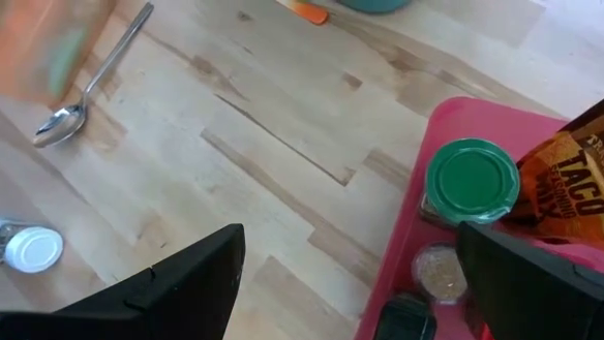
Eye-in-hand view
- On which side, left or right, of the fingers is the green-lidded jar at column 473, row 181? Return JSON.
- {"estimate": "right"}
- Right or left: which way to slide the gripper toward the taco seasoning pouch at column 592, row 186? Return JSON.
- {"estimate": "right"}
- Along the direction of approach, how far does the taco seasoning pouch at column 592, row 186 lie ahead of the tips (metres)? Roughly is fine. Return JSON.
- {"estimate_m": 0.07}
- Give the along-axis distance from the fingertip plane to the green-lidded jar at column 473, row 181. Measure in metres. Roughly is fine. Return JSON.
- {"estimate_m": 0.06}
